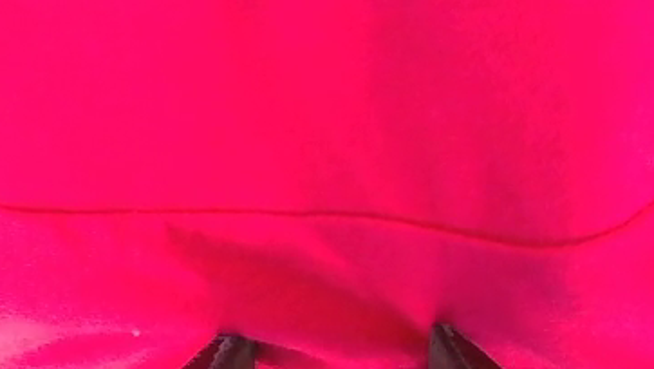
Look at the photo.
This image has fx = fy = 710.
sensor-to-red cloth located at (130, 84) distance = 131 mm
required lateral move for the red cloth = left
